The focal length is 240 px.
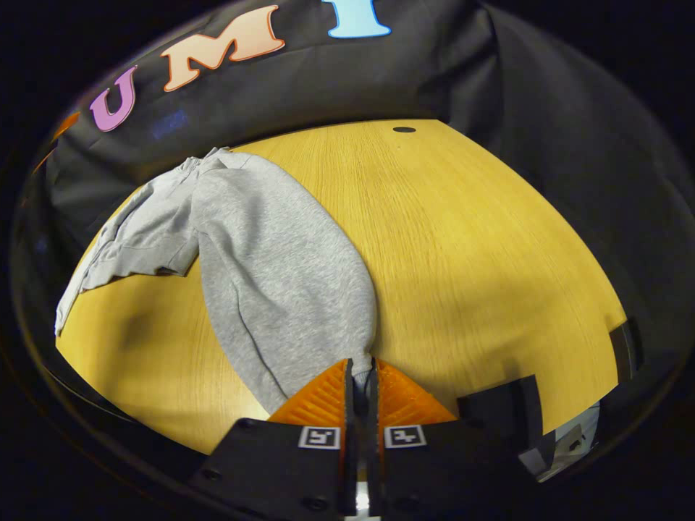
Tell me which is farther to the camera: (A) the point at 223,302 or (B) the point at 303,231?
(B) the point at 303,231

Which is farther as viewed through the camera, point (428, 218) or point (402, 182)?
point (402, 182)

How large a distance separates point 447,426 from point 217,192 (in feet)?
1.17

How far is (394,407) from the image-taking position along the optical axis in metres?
0.08

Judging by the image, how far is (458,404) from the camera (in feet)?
0.37

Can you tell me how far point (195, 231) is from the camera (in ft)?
0.86

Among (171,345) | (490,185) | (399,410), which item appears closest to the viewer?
(399,410)

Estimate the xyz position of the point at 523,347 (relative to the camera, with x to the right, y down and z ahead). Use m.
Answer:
(0.138, 0.078, 0.132)

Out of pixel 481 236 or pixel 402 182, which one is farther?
pixel 402 182

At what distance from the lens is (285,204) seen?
0.883 ft

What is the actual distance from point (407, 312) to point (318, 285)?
0.08 metres

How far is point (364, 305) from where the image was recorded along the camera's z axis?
0.539 ft

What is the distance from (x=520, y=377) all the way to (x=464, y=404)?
0.186 feet

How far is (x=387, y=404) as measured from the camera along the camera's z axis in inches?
3.40

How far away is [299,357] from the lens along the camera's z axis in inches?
5.89

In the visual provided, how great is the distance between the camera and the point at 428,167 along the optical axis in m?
0.33

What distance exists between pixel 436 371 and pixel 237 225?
25.1cm

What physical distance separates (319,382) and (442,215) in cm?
23.0

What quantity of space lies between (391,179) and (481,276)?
207mm

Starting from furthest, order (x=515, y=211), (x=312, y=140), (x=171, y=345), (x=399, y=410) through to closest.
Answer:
(x=312, y=140), (x=515, y=211), (x=171, y=345), (x=399, y=410)

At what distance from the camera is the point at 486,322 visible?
0.505 ft

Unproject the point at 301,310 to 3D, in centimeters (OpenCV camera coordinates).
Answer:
(-3.6, 4.4, 17.5)

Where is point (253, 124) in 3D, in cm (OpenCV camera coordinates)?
(-29.0, -46.1, 54.1)
